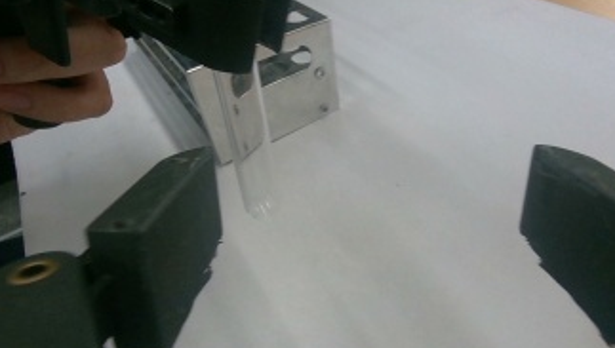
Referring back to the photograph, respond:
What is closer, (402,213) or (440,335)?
(440,335)

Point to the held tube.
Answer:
(252, 162)

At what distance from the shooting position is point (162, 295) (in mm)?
74

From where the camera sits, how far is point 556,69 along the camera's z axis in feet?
1.038

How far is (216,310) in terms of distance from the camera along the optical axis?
21.4 centimetres

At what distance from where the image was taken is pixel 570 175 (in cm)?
8.1

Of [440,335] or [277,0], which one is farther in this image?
[440,335]

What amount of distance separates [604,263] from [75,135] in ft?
1.231

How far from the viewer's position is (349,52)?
38.5cm

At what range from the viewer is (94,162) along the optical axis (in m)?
0.323

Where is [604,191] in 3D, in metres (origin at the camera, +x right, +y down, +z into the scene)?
(0.056, 0.003, 0.074)

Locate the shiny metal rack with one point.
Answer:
[292, 65]

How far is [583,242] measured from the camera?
0.258 ft

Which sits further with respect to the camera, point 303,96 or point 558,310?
point 303,96

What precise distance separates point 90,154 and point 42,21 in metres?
0.211

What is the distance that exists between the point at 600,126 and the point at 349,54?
21.4 cm

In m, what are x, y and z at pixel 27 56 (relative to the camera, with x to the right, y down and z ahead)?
(-0.107, -0.045, 0.167)

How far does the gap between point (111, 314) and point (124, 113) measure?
0.329 meters

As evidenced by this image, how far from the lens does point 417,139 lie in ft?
0.929
